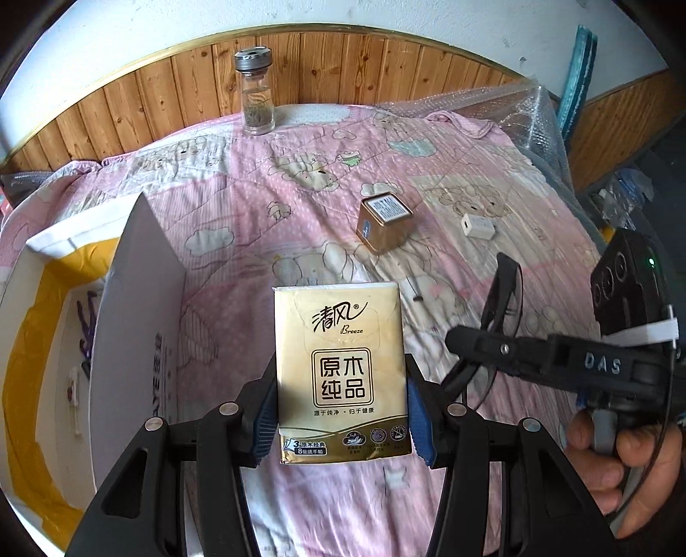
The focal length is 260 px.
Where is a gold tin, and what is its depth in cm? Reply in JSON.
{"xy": [384, 223], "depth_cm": 26.7}
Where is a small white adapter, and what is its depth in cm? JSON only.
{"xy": [476, 225], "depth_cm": 32.8}
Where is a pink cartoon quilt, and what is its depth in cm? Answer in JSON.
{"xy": [266, 180], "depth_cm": 36.6}
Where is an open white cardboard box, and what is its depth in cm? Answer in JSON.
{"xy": [137, 326], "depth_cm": 15.4}
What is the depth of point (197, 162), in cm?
39.4
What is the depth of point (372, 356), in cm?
9.8
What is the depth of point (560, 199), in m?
0.447
